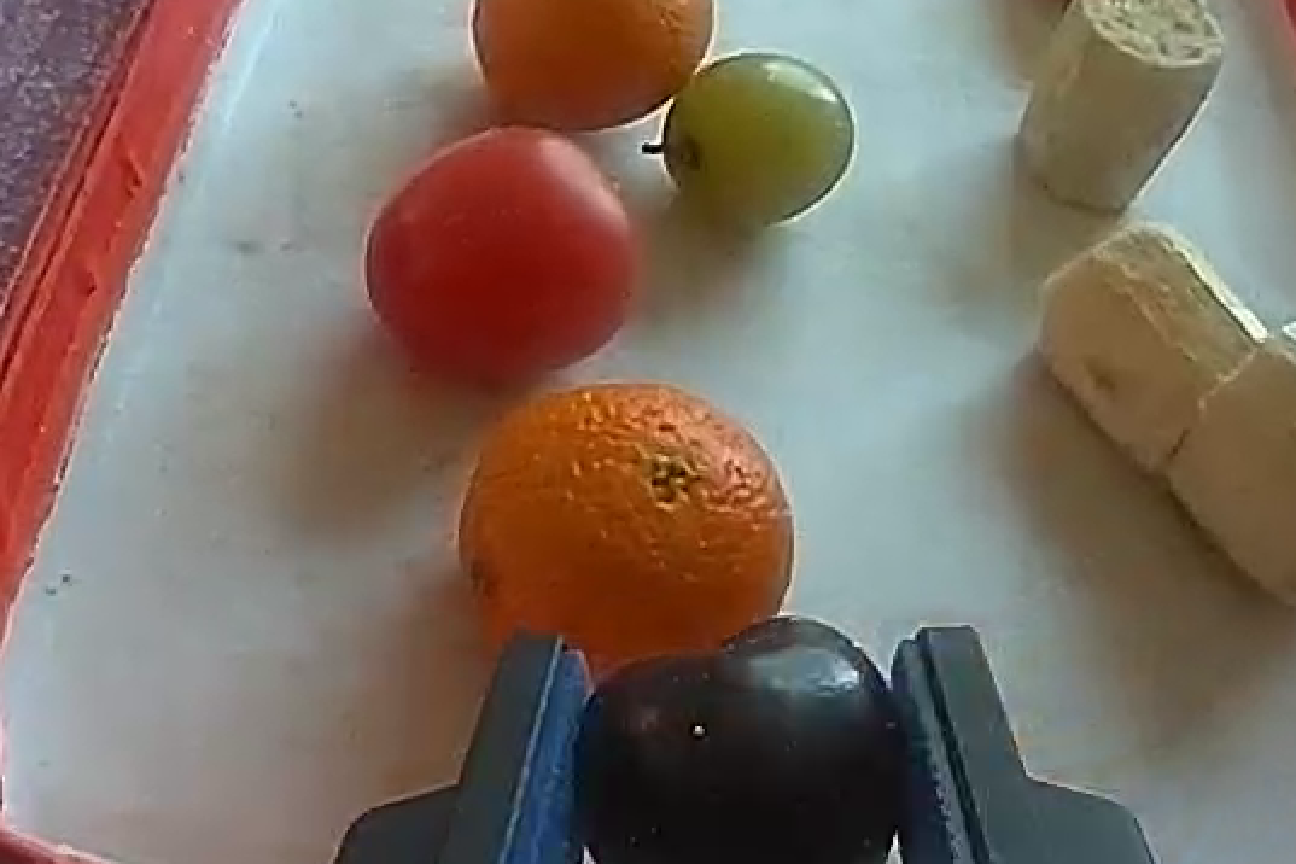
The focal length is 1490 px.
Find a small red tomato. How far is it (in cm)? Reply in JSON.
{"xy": [498, 252], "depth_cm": 17.9}
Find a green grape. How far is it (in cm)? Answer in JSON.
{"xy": [751, 143], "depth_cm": 21.3}
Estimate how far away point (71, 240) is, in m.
0.16
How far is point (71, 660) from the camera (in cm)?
15.2
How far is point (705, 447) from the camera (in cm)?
16.0
